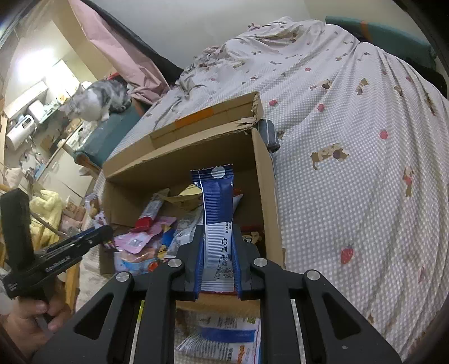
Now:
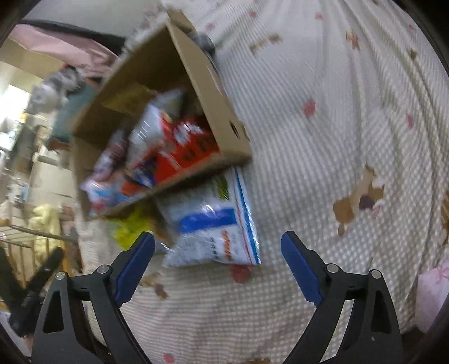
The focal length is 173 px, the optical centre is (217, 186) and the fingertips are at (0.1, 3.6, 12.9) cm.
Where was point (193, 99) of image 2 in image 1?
[248, 205]
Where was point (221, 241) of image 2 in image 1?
[238, 351]
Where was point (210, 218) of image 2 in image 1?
[234, 334]
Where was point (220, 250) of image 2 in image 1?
[234, 357]
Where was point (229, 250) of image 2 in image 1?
[241, 358]
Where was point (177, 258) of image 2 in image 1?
[194, 351]
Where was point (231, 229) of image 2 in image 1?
[248, 345]
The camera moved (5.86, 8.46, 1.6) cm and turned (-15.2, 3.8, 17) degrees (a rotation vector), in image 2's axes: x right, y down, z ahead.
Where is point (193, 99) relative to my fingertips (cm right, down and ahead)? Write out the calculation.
Match in image 1: (248, 205)
Lens distortion: too large to triangulate
Depth ~ 23.2 cm
Right of the camera ~ -3.5 cm
Down from the camera ~ -12.9 cm
From the fingertips = (right, down, depth) - fingertips = (-3.5, -12.9, 23.2) - (0.1, 3.6, 12.9) = (-3.6, -16.5, 10.3) cm
Between the fingers? no
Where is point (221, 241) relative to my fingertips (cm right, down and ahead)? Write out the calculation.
Match in image 1: (238, 351)
Lens distortion: too large to triangulate
Depth ~ 15.8 cm
Right of the camera ~ 0.4 cm
Down from the camera ~ 5.2 cm
From the fingertips = (right, down, depth) - fingertips = (0.4, 5.2, 15.8) - (0.1, 3.6, 12.9) = (0.3, 1.6, 2.9) cm
Between the fingers? no
